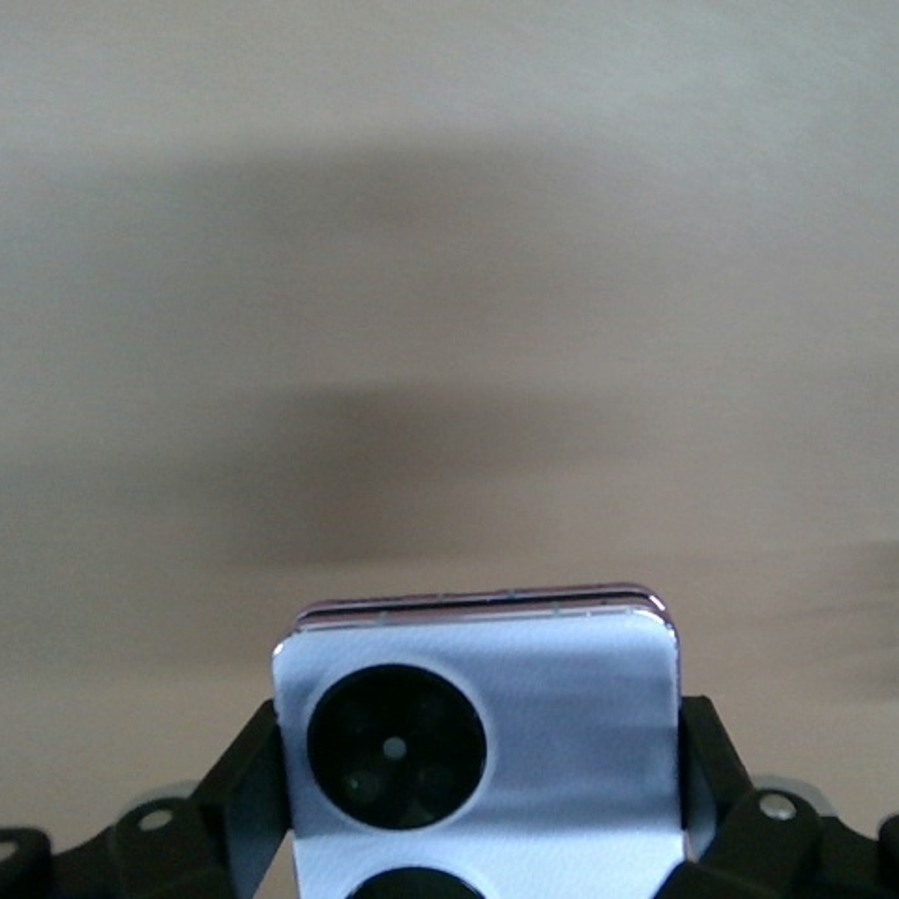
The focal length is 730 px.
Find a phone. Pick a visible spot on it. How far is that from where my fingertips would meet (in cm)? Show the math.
Where the fingertips would meet: at (488, 716), depth ≈ 16.4 cm
Phone: at (480, 740), depth ≈ 12.9 cm
Ahead = object depth − fingertip depth = 12.9 − 16.4 = -3.5 cm
Right of the fingertips ≈ 0.1 cm
Down from the fingertips ≈ -0.8 cm
Total distance = √(ahead² + right² + down²) = √((-3.5)² + 0.1² + (-0.8)²) = 3.6 cm
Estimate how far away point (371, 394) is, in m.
0.338
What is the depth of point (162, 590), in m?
0.382
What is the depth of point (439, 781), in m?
0.130
